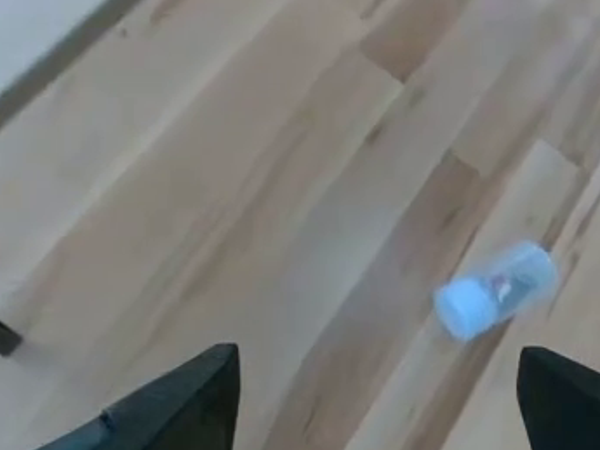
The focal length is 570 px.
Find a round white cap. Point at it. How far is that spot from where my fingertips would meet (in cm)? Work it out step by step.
Where the fingertips would meet: pixel (391, 374), depth ≈ 11.0 cm
Round white cap: pixel (465, 304), depth ≈ 29.6 cm
Ahead = object depth − fingertip depth = 29.6 − 11.0 = 18.6 cm
Right of the fingertips ≈ 5.6 cm
Down from the fingertips ≈ -0.4 cm
Total distance = √(ahead² + right² + down²) = √(18.6² + 5.6² + (-0.4)²) = 19.4 cm
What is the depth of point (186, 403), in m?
0.077
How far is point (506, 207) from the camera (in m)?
0.347
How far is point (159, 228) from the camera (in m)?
0.297
